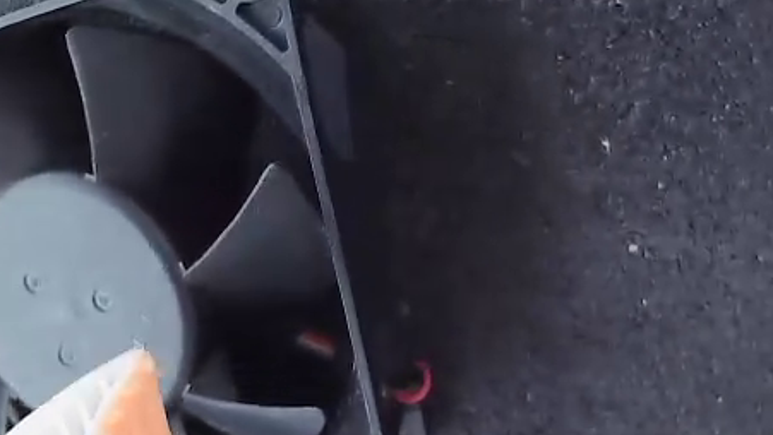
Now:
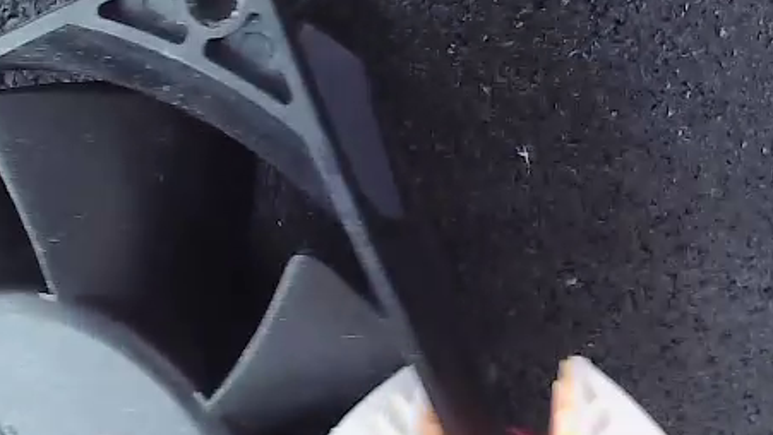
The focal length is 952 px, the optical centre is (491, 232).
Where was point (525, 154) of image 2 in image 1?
[606, 145]
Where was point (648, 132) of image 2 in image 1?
[697, 134]
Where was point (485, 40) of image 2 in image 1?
[583, 57]
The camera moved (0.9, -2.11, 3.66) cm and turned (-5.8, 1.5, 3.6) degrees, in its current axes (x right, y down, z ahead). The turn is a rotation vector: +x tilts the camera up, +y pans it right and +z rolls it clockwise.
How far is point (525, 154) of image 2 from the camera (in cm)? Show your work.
Match in image 1: (606, 145)
Lens distortion: small
Without the rotation = (606, 145) rotated by (5.8, -1.5, -3.6) degrees = (574, 41)
Disparity in y = 41 - 154 = -113 px
Pixels from centre = 41 - 232 = -191 px
Depth = (focal length * move down - pixels from centre * move ahead) / disparity = (952 * (-2.11) - (-191) * 3.66) / (-113) = (-2008.72 - (-699.06)) / (-113) = -1309.66 / (-113) = 11.6 cm
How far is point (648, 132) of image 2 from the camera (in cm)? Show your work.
Match in image 1: (697, 134)
Lens distortion: small
Without the rotation = (697, 134) rotated by (5.8, -1.5, -3.6) degrees = (665, 24)
Disparity in y = 24 - 132 = -108 px
Pixels from centre = 24 - 232 = -208 px
Depth = (focal length * move down - pixels from centre * move ahead) / disparity = (952 * (-2.11) - (-208) * 3.66) / (-108) = (-2008.72 - (-761.28)) / (-108) = -1247.44 / (-108) = 11.6 cm
